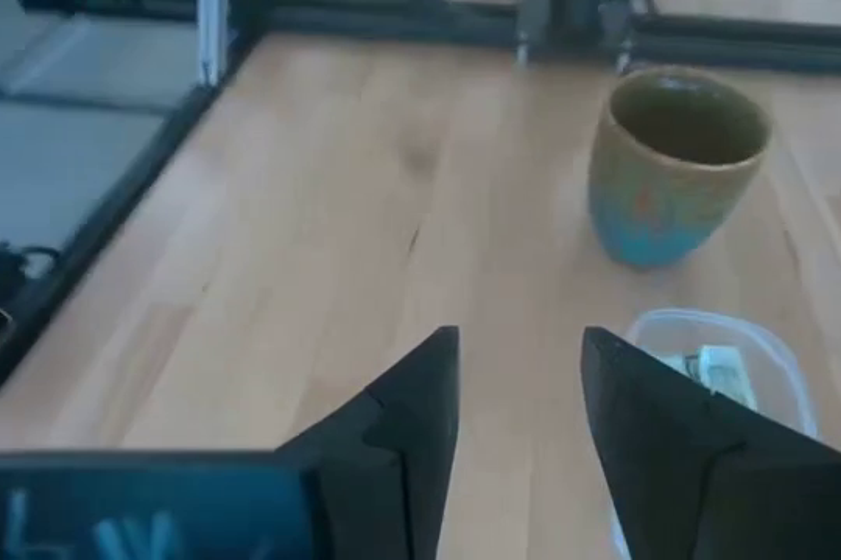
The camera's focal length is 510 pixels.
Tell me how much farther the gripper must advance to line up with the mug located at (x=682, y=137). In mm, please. 258
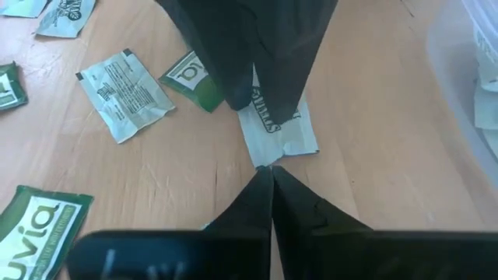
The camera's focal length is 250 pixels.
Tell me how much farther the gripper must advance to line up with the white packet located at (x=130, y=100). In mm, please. 41
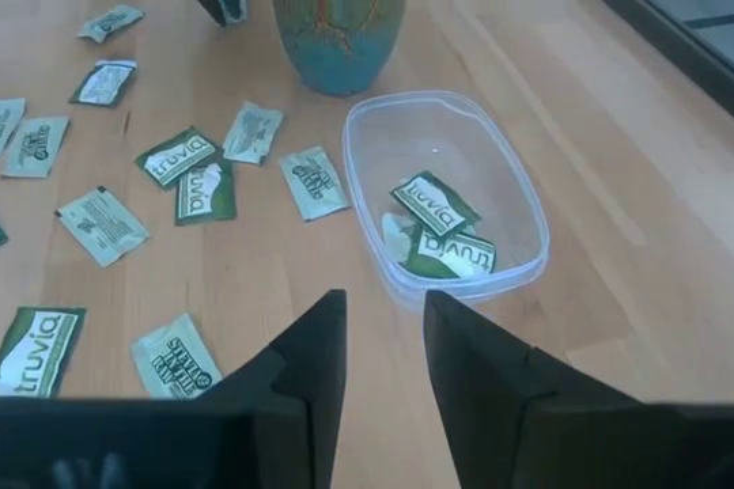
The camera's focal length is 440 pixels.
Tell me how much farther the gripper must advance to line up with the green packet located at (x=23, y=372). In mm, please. 91
